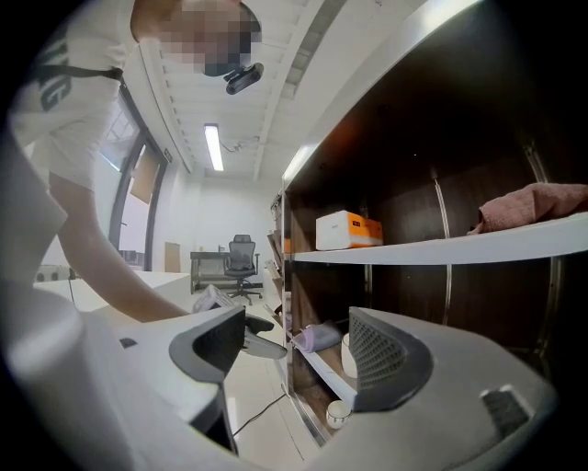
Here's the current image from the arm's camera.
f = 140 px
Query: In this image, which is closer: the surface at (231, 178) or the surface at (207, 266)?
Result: The surface at (207, 266) is in front.
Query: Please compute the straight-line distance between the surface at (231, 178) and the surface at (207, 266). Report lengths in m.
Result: About 2.31m apart.
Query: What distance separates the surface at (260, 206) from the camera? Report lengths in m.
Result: I'd say 3.51m.
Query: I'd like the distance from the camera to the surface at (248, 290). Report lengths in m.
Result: About 2.88m from the camera.
